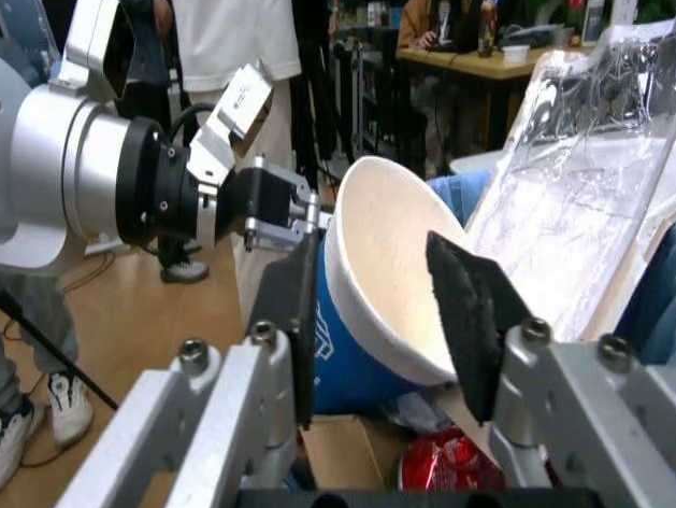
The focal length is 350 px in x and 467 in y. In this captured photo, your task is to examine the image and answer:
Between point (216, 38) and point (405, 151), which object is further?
point (405, 151)

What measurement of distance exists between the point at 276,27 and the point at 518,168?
2.597 ft

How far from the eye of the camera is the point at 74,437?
117.7 centimetres

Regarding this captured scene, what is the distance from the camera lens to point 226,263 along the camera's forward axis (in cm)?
194.6

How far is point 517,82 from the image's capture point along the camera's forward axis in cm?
130.4

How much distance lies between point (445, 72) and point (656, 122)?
5.104 ft

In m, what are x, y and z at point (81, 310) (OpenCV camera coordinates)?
(-1.293, 0.213, 1.725)

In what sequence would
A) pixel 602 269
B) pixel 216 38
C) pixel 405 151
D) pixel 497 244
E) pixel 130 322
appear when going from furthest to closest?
pixel 405 151 → pixel 130 322 → pixel 216 38 → pixel 497 244 → pixel 602 269

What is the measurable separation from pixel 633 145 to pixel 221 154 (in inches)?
10.28

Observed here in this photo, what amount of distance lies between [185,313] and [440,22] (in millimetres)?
1956

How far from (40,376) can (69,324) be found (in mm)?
362

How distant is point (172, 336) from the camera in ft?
5.07

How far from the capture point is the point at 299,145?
1.11 metres

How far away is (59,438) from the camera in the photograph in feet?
3.80

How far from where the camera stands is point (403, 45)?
2197 millimetres

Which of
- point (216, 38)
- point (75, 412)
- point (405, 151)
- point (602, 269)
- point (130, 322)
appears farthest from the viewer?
point (405, 151)

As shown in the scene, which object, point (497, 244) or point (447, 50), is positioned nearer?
point (497, 244)

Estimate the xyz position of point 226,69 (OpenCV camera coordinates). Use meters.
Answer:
(-0.281, -0.347, 0.870)

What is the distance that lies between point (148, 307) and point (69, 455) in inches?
24.86

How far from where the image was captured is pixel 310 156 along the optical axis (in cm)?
118.0

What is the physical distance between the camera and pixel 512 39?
1608 mm

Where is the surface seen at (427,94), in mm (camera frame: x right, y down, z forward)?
(541, -725, 2111)

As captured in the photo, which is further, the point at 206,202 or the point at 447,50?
the point at 447,50
